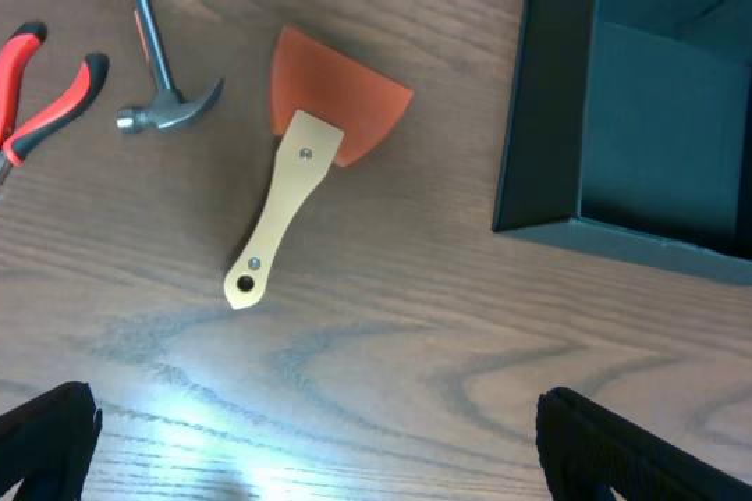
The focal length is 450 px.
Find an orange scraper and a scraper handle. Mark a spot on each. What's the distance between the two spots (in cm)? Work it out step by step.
Orange scraper: at (337, 103), depth ~ 29.5 cm
Scraper handle: at (312, 138), depth ~ 28.2 cm
Difference in the image plane ~ 3.0 cm
Depth difference = 29.5 - 28.2 = 1.3 cm
Total distance = sqrt(difference in the image plane**2 + depth difference**2) = sqrt(3.0**2 + 1.3**2) = 3.3 cm
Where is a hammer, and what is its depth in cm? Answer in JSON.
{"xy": [170, 110], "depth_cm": 27.5}
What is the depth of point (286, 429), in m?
0.283
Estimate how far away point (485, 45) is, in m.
0.323
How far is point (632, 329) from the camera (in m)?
0.325
